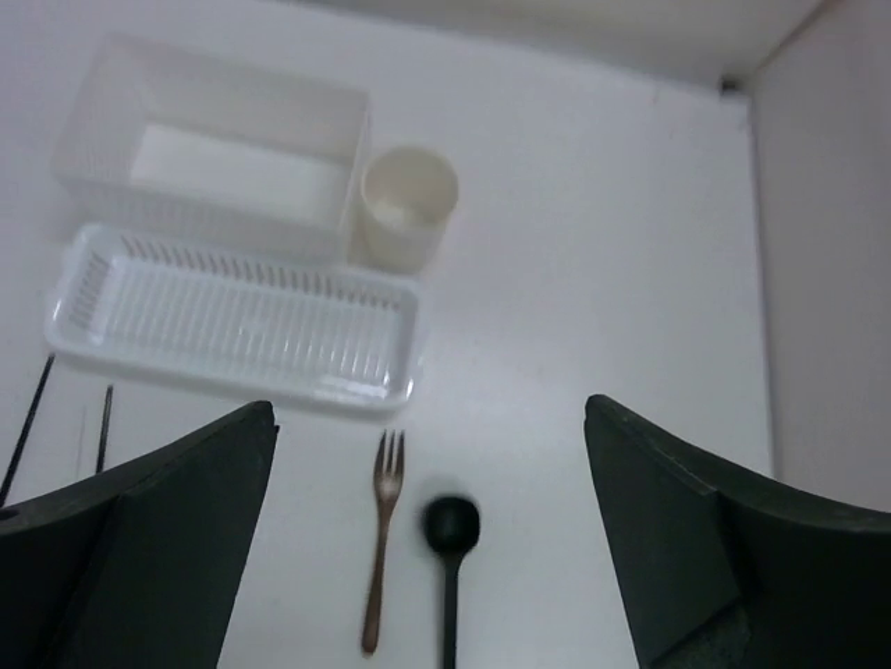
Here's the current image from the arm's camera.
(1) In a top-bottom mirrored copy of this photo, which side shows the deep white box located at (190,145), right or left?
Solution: Left.
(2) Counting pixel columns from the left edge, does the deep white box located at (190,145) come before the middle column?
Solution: Yes.
